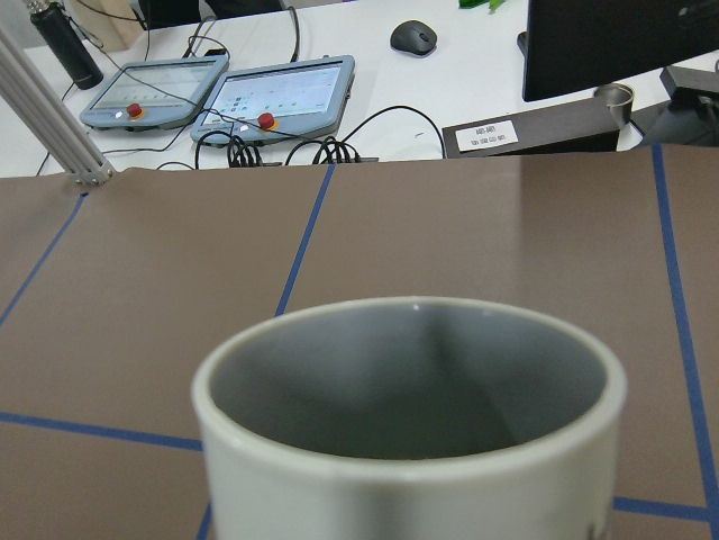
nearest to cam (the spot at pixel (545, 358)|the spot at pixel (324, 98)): the spot at pixel (545, 358)
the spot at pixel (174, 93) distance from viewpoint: 1099 millimeters
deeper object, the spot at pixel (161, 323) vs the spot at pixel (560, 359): the spot at pixel (161, 323)
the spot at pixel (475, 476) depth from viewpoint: 79 millimeters
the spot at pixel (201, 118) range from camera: 1017 millimeters
